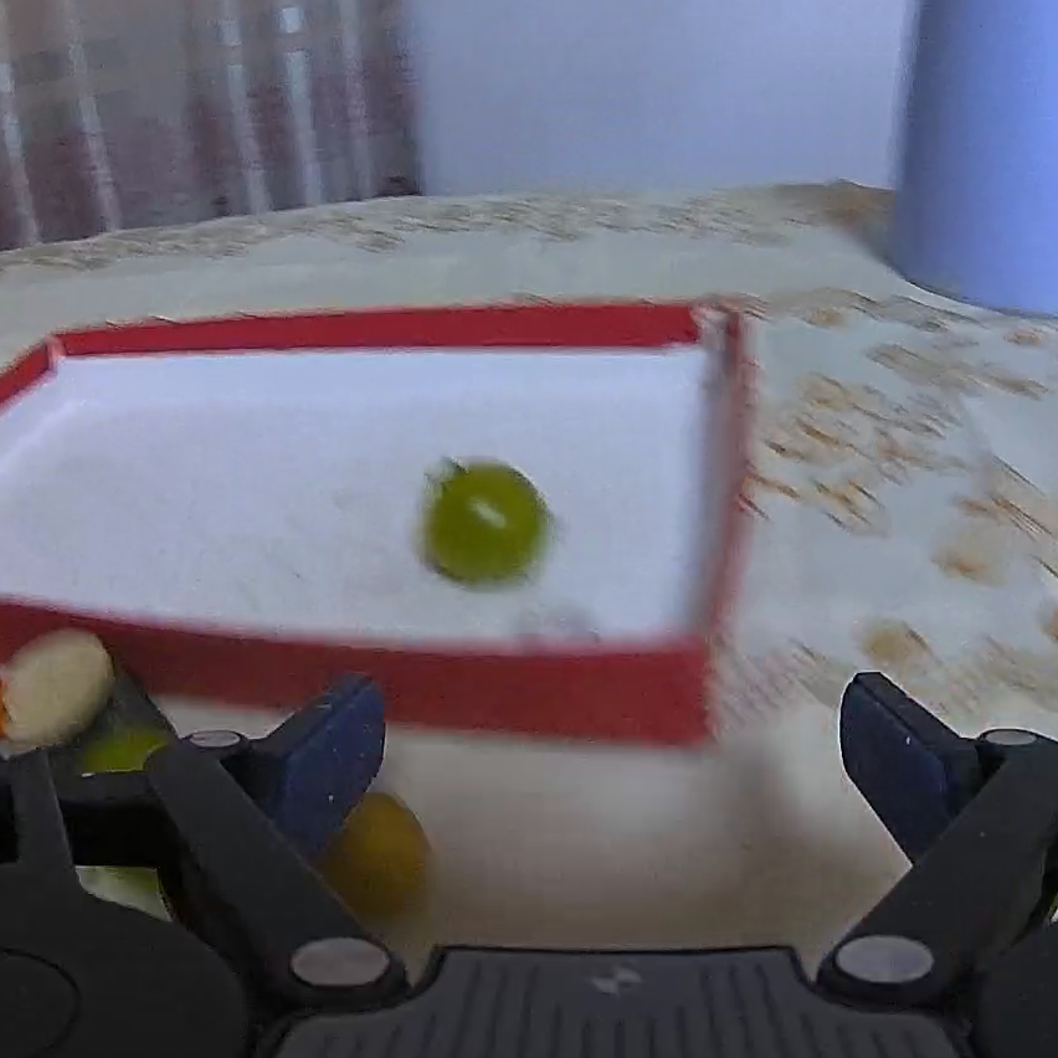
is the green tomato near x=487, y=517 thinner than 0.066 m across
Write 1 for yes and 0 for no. 1
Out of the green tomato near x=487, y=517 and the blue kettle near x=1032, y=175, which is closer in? That's the green tomato.
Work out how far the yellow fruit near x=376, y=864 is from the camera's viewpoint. Maybe 0.163 m.
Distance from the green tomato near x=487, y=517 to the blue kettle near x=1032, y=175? My estimate is 0.333 m.
